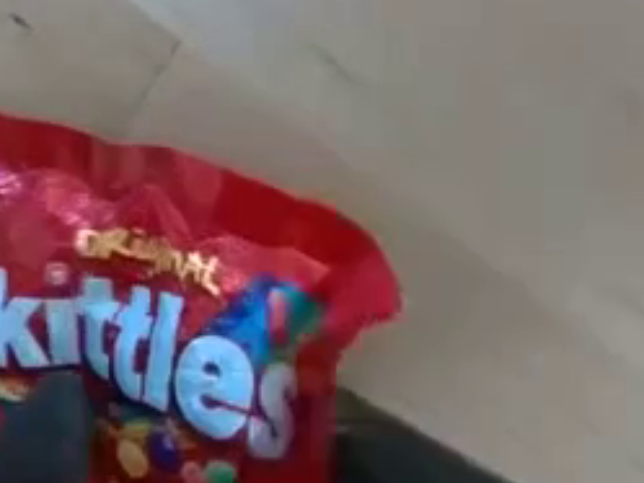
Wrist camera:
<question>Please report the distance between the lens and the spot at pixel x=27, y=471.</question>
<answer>72 mm</answer>
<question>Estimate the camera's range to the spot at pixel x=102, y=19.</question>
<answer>88 mm</answer>
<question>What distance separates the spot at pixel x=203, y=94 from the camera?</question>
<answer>91 mm</answer>
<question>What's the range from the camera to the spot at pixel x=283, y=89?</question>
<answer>91 mm</answer>
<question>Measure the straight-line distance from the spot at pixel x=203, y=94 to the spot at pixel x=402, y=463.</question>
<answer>43 mm</answer>
